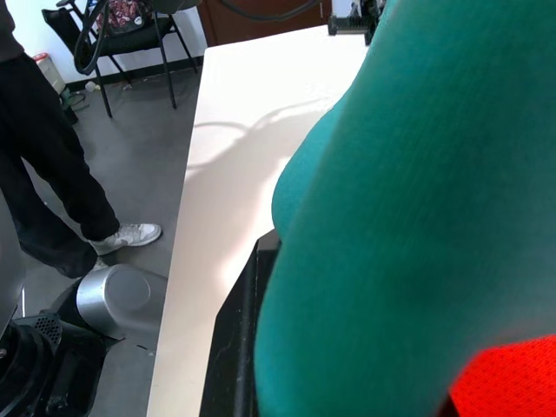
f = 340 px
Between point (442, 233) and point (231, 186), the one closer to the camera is point (442, 233).
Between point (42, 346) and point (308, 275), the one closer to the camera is point (308, 275).
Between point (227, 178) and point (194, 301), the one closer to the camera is point (194, 301).
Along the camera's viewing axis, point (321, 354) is 56 millimeters out.
